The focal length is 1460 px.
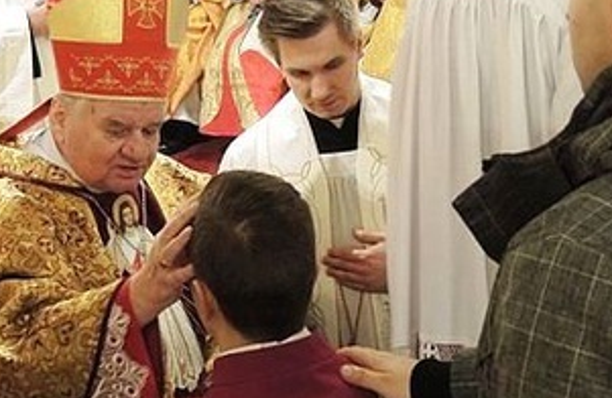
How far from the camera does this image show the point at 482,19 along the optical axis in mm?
3437

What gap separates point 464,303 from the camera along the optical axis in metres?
3.49

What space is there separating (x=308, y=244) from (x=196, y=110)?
6.19 meters

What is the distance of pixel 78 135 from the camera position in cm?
290

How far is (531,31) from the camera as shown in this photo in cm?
338

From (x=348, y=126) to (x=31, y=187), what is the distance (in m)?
0.87

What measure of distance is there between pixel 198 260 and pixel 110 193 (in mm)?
866

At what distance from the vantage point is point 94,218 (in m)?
2.89

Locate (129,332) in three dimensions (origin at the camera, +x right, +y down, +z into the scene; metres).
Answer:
(-0.32, 0.24, 2.65)

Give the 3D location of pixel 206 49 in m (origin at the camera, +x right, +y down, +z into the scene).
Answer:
(-0.55, -0.83, 8.14)

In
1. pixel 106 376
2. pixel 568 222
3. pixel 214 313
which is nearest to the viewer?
pixel 568 222

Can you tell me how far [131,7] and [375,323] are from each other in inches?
38.5

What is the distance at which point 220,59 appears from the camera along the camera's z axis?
7.76 metres

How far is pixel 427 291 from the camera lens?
347cm

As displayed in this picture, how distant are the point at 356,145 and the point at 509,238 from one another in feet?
5.72

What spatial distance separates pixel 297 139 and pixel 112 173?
0.58 m

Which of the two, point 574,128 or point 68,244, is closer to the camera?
point 574,128

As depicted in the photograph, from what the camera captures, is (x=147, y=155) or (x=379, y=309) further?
(x=379, y=309)

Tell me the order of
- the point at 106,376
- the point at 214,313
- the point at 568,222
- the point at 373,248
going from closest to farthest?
the point at 568,222 → the point at 214,313 → the point at 106,376 → the point at 373,248

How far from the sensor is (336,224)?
3389 mm

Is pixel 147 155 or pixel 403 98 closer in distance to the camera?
pixel 147 155

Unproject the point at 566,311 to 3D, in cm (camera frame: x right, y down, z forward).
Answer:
(25, 11, 141)

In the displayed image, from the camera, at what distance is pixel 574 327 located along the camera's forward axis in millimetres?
1410
